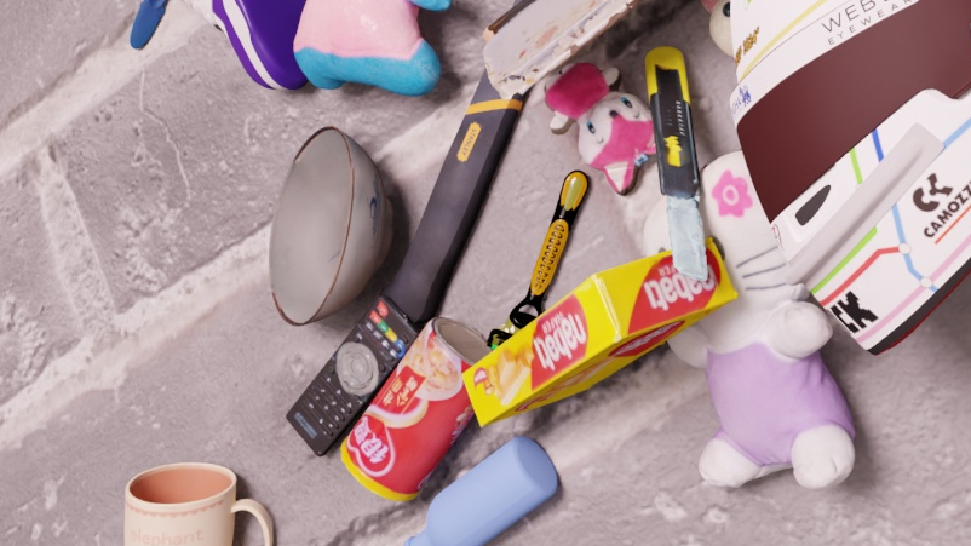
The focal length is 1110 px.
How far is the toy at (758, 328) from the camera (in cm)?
70.7
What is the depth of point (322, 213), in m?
0.824
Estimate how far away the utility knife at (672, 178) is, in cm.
70.6
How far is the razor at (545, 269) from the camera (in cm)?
81.1
